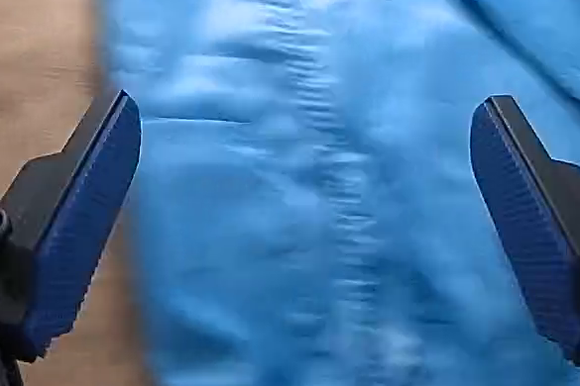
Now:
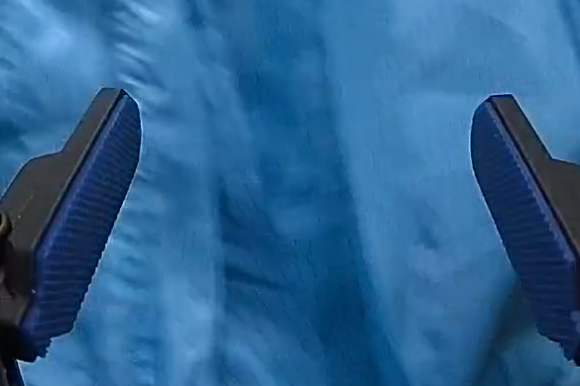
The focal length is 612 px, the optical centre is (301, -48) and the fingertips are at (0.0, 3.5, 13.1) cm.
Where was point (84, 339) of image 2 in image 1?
[336, 356]
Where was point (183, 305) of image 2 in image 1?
[393, 336]
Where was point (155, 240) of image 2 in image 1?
[375, 300]
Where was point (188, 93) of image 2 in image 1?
[385, 217]
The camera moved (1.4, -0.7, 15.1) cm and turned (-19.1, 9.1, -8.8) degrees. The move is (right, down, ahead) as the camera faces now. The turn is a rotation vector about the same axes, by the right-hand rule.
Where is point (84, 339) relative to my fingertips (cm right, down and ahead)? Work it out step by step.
Same point in image 1: (336, 356)
Lens distortion: too large to triangulate
Depth ≈ 13.6 cm
Right of the camera ≈ -6.0 cm
Down from the camera ≈ 10.7 cm
Offset = (right, down, depth) - fingertips = (-6.0, 10.7, 13.6) - (0.0, 3.5, 13.1) = (-6.0, 7.2, 0.5) cm
If I closed now, would that point be between the fingertips? no
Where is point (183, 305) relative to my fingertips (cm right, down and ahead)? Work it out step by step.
Same point in image 1: (393, 336)
Lens distortion: too large to triangulate
Depth ≈ 15.5 cm
Right of the camera ≈ -3.5 cm
Down from the camera ≈ 10.4 cm
Offset = (right, down, depth) - fingertips = (-3.5, 10.4, 15.5) - (0.0, 3.5, 13.1) = (-3.5, 6.9, 2.4) cm
If I closed now, would that point be between the fingertips? no
